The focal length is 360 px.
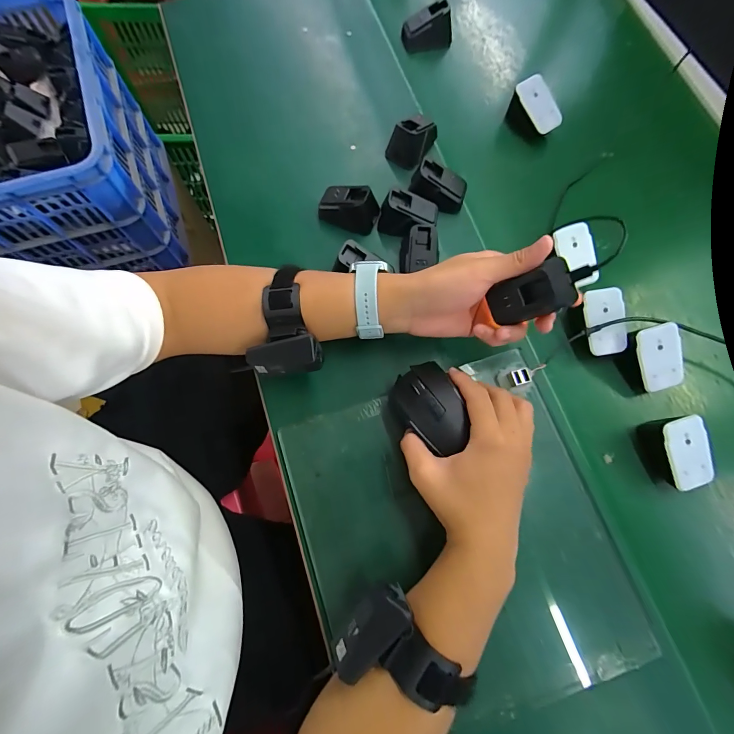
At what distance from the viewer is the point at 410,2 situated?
0.58 meters

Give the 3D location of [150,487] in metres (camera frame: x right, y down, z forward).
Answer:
(-0.214, 0.119, 0.355)

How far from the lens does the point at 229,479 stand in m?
0.57

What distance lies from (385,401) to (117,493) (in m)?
0.26

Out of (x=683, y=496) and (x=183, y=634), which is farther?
(x=683, y=496)

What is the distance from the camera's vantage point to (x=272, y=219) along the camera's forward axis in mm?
452

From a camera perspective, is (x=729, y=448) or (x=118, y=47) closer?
(x=729, y=448)

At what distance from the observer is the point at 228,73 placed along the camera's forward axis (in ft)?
1.65

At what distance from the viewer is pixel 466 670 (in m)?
0.26

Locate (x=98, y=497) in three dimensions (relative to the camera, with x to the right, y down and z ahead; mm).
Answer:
(-216, 105, 288)

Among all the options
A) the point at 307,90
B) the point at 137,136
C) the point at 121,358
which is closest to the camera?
the point at 121,358

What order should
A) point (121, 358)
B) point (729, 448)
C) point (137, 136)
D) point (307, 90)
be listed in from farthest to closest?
point (137, 136)
point (307, 90)
point (729, 448)
point (121, 358)

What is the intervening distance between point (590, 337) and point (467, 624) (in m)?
0.29

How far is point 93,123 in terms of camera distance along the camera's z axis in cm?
49.9

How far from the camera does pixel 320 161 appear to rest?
46.4 centimetres

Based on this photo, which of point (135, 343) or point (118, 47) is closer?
point (135, 343)

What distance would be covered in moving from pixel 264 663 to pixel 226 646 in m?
0.09

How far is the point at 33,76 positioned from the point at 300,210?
57.6cm

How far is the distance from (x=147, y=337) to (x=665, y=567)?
0.57 meters

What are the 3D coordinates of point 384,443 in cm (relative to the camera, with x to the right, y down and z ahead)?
(1.8, 7.9, 36.9)

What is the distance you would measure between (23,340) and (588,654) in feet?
1.65

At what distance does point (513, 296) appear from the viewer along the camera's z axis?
299 mm

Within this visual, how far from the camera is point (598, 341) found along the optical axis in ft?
1.23
